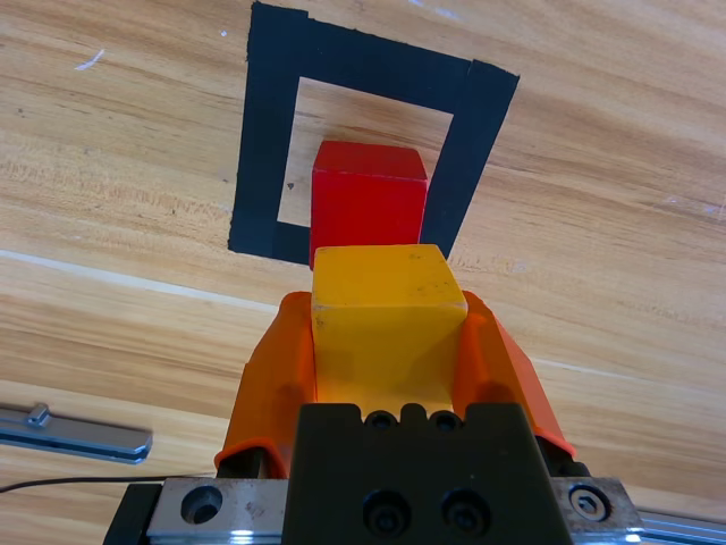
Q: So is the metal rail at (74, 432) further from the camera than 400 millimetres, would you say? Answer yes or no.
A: no
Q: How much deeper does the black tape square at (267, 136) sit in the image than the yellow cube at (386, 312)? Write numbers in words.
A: sixty-two millimetres
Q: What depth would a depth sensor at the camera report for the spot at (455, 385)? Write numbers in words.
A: one hundred thirty-two millimetres
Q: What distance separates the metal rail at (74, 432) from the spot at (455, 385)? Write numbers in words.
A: two hundred forty-nine millimetres
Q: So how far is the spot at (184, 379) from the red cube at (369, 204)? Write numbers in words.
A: one hundred sixty-nine millimetres
